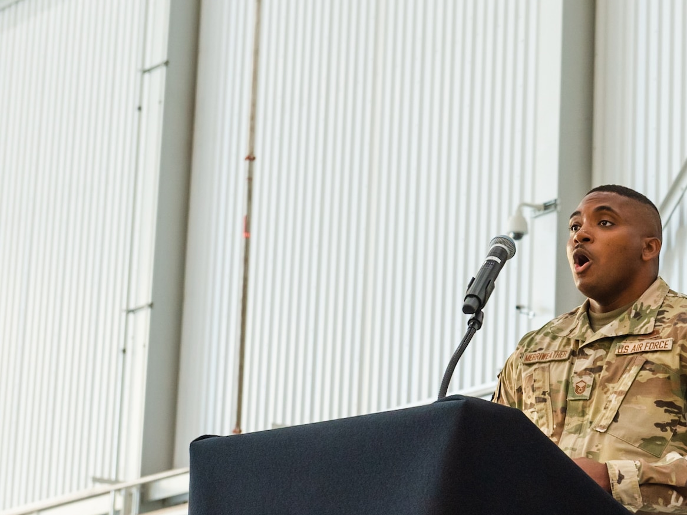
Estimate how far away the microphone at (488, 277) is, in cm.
462.1
